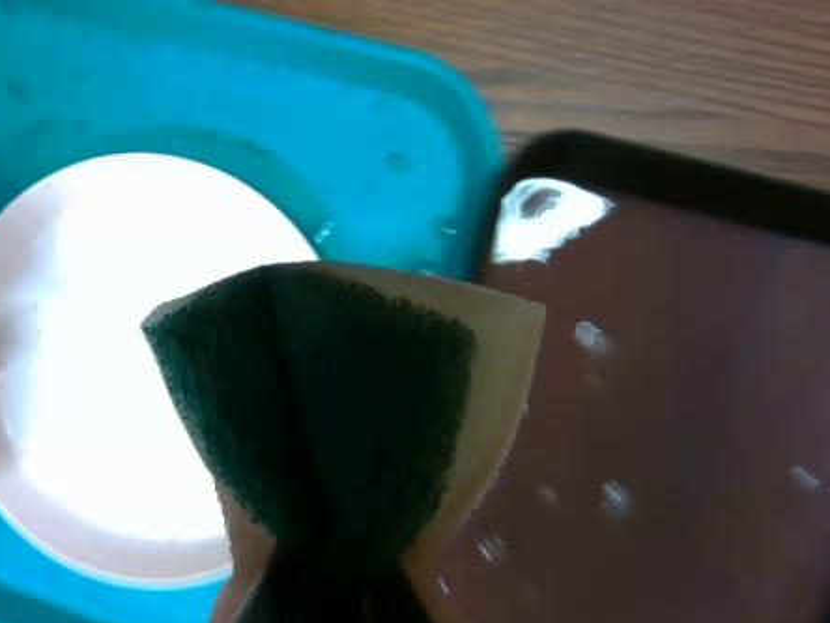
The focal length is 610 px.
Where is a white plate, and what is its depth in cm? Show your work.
Location: (135, 227)
Opposite edges: (56, 557), (167, 156)
Size in the image = √((167 - 56)² + (557 - 156)²) = 416 px
Physical size ≈ 18.7 cm
Distance = focal length × physical size / size in the image = 610 × 18.7 / 416 = 27.4 cm
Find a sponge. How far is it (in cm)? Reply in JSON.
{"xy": [346, 371], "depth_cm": 8.2}
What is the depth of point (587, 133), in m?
0.206
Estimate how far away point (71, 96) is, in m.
0.275
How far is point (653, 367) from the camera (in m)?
0.245
